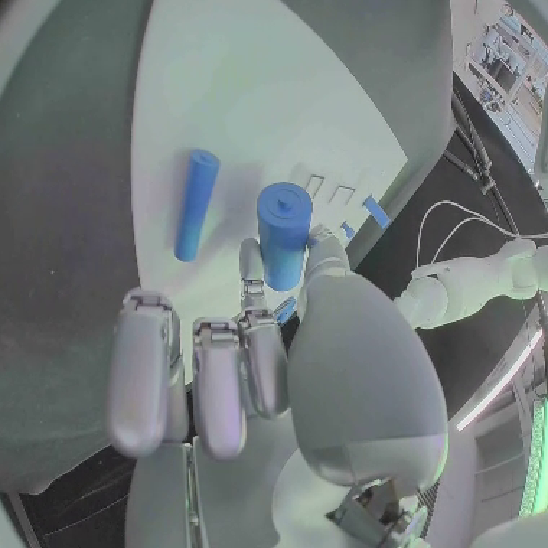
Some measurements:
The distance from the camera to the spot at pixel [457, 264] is 0.303 metres.
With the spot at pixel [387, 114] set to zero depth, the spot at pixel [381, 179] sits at 0.103 metres.
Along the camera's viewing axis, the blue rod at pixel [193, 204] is 0.090 metres out.
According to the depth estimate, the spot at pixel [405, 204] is 0.605 metres from the camera.
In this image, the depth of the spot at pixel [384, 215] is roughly 0.245 metres.
